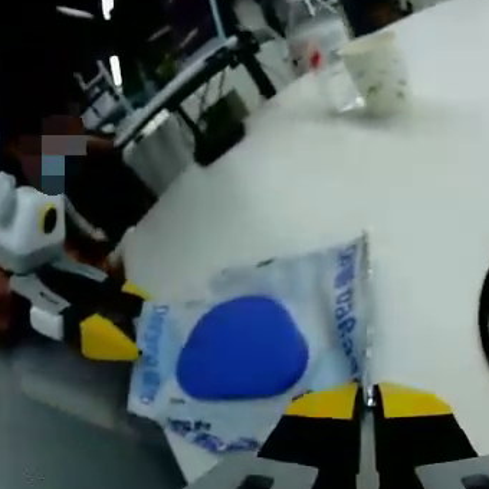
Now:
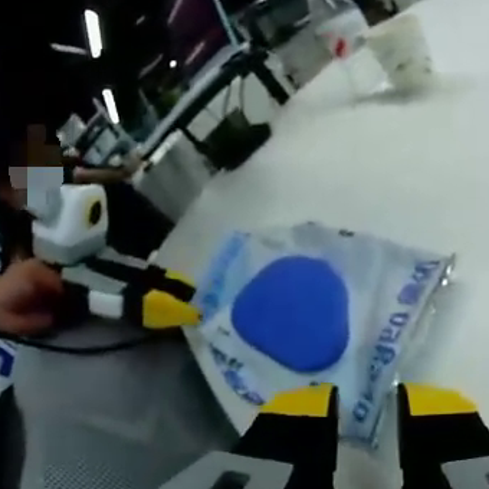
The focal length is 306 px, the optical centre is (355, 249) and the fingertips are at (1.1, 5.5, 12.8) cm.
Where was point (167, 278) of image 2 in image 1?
[122, 291]
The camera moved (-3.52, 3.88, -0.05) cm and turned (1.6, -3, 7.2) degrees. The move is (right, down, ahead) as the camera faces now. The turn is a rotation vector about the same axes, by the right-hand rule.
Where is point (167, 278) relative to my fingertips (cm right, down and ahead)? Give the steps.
In image 1: (122, 291)
Lens distortion: too large to triangulate
Estimated depth ≈ 25.1 cm
Right of the camera ≈ -18.0 cm
Down from the camera ≈ 2.8 cm
From the fingertips = (right, down, depth) - fingertips = (-18.0, 2.8, 25.1) - (1.1, 5.5, 12.8) = (-19.1, -2.7, 12.3) cm
Between the fingers? no
